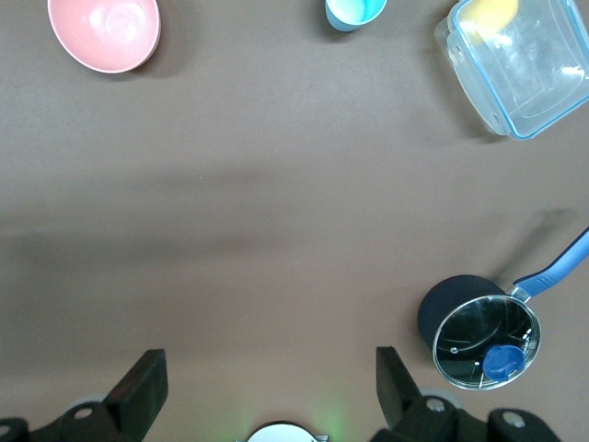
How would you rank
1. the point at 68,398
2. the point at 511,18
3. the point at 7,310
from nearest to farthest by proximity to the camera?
the point at 511,18 → the point at 7,310 → the point at 68,398

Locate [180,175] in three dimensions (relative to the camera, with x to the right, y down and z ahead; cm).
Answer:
(-17.9, -7.3, 54.9)

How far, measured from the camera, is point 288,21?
1.622ft

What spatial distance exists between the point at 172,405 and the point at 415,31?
2.472 ft

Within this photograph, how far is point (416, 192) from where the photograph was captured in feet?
1.855

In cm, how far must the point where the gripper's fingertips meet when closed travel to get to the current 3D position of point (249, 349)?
50.6

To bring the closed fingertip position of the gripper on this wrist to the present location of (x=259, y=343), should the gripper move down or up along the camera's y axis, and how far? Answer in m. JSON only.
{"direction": "down", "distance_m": 0.155}

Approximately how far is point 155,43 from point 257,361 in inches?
20.86

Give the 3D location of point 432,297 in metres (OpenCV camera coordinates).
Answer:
(0.227, 0.126, 0.594)

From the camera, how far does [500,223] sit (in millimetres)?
582

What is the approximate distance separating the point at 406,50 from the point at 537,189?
306 millimetres

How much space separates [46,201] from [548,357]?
0.913m

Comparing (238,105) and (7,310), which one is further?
(7,310)

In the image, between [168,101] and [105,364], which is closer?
[168,101]

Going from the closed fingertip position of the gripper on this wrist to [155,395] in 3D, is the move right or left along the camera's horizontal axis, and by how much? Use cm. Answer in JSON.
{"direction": "left", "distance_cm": 4.4}

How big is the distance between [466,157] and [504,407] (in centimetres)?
50.0

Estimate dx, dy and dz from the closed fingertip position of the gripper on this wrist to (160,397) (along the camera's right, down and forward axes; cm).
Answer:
(-4.4, 1.1, -2.1)

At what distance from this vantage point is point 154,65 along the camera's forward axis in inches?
19.91

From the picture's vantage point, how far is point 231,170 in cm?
54.9

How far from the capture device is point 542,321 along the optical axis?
63.6cm

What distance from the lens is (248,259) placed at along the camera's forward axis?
0.589 m

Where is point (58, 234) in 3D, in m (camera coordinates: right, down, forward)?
(-0.385, 0.019, 0.570)

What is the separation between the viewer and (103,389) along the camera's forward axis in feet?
2.143

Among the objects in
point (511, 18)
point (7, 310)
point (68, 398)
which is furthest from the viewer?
point (68, 398)

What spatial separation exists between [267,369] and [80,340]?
0.335 m

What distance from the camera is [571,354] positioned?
65.6cm

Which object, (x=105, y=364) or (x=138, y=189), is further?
(x=105, y=364)
